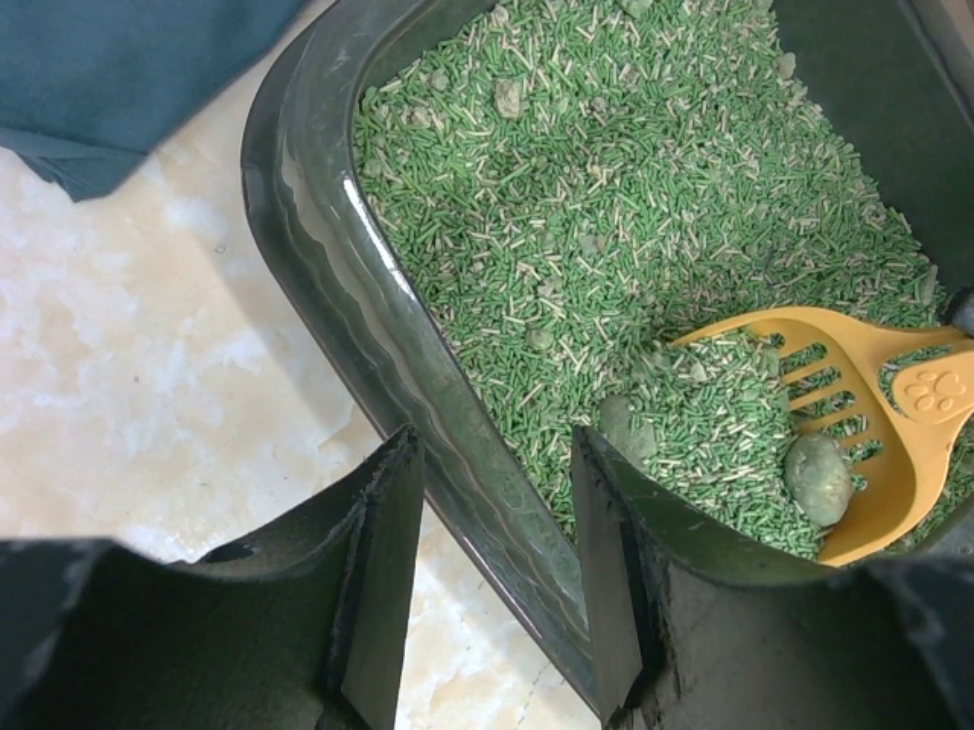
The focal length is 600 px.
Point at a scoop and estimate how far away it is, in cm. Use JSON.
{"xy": [904, 475], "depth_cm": 21.0}
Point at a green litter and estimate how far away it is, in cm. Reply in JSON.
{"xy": [617, 181], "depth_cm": 24.5}
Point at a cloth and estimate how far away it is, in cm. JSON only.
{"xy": [102, 76], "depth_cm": 21.5}
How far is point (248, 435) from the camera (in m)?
0.25
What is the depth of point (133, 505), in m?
0.24
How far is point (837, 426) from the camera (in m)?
0.23
